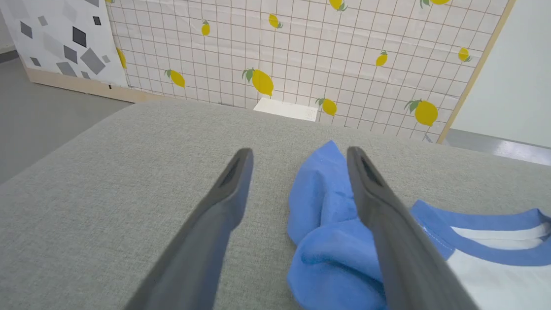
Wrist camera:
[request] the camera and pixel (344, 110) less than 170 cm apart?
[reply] Yes
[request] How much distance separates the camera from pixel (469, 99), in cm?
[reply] 89.4 cm
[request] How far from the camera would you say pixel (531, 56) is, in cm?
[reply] 75.4 cm
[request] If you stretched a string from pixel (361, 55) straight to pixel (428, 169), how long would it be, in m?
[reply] 0.569 m
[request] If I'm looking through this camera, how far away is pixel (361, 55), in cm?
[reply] 73.7 cm
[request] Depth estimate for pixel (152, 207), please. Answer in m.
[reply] 0.222 m
